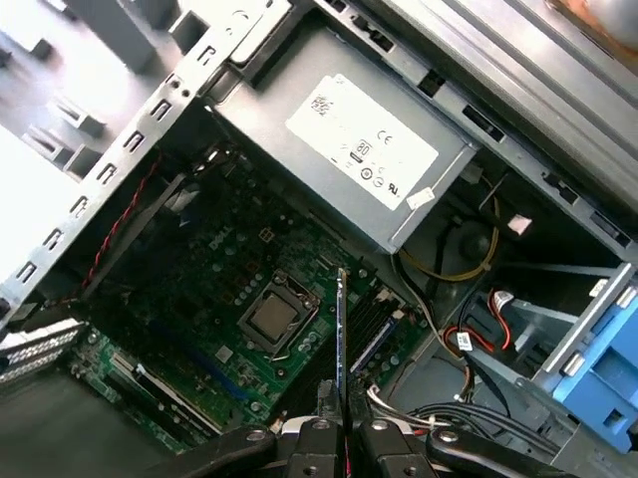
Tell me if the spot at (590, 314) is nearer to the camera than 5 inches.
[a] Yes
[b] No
[b]
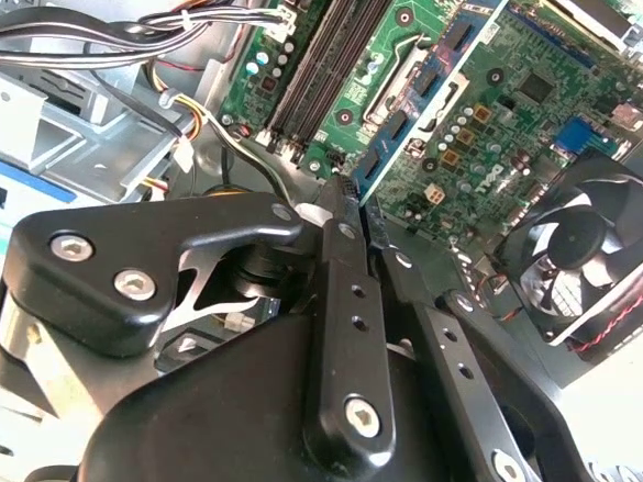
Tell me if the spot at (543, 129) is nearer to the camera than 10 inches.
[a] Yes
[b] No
[b]
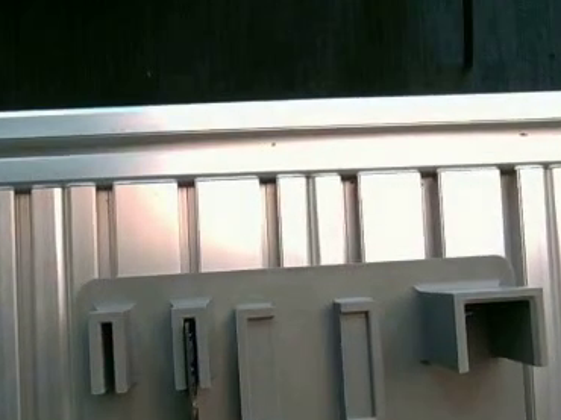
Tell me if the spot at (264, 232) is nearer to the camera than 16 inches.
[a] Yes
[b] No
[a]
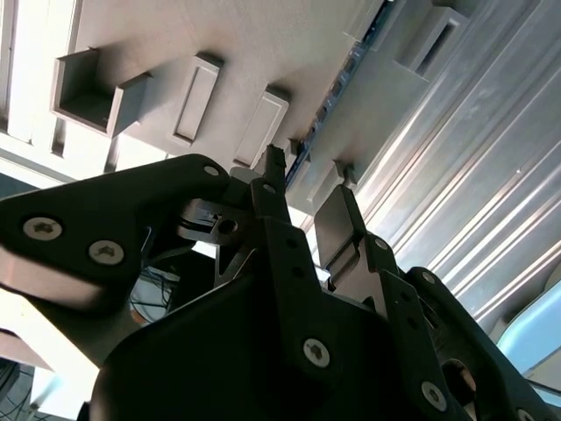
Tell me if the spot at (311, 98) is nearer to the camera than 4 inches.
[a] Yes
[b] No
[b]
